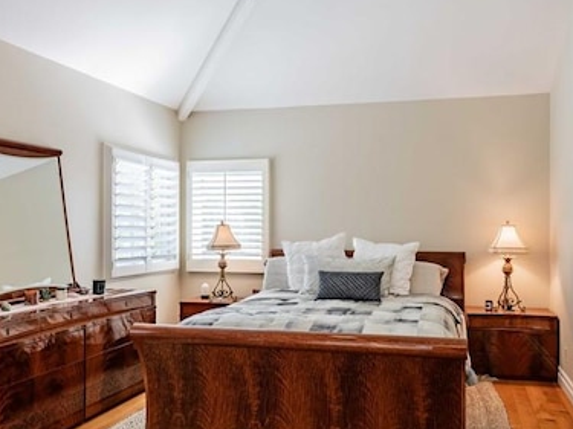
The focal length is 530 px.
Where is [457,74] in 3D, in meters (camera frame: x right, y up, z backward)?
(1.67, 1.37, -5.08)

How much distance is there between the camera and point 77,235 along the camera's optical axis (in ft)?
15.2

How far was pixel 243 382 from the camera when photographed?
3277 mm

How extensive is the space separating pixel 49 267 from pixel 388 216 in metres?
3.15

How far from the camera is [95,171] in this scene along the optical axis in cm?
485

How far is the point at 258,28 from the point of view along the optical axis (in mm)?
5054

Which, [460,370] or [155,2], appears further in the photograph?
[155,2]

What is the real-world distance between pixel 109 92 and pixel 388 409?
147 inches

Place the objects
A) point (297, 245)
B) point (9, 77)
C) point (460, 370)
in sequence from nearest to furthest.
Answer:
point (460, 370)
point (9, 77)
point (297, 245)

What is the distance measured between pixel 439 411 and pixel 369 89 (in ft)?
11.5

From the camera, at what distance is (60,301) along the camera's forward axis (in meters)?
3.91

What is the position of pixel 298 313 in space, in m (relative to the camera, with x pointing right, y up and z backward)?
(0.09, -0.68, -3.62)

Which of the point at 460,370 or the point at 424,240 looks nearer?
the point at 460,370

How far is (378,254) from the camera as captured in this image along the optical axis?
4924 millimetres

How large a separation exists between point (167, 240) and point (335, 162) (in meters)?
1.98

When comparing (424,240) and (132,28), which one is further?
(424,240)

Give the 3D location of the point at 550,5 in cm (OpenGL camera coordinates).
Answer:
(217, 172, -424)

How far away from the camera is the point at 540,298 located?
5.03 m

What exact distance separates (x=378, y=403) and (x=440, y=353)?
496 millimetres

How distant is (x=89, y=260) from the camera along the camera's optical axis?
4764mm

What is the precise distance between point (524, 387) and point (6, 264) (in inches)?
164

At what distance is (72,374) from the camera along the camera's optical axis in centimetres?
372

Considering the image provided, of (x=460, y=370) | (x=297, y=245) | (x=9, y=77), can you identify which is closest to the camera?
(x=460, y=370)
